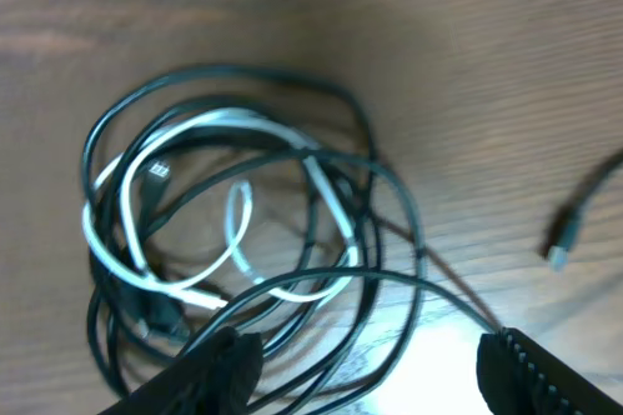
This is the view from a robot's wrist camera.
1. Is the small plug near 563,233 to your left, gripper-wise?
A) No
B) Yes
A)
2. How far to go forward till I'm level with the small plug near 563,233?
A) 0.260 meters
B) 0.058 meters
C) 0.123 meters
D) 0.027 meters
C)
